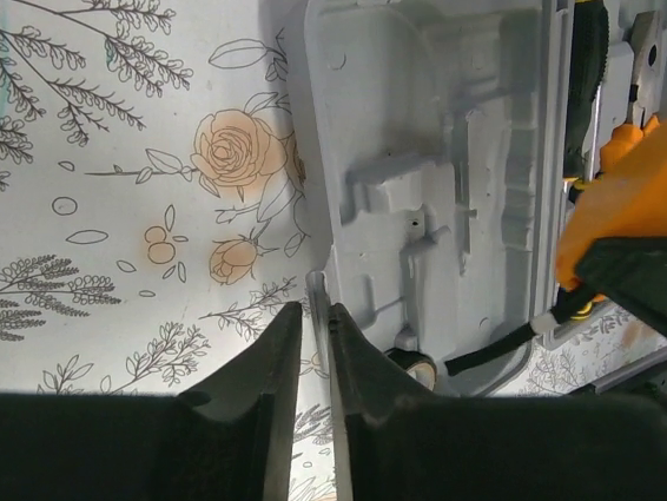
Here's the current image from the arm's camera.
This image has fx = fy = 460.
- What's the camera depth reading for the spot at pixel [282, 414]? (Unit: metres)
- 0.077 m.
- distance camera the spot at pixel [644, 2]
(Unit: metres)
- 0.250 m.
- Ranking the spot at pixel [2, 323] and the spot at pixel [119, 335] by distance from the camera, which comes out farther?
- The spot at pixel [119, 335].
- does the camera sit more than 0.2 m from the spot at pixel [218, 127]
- No.
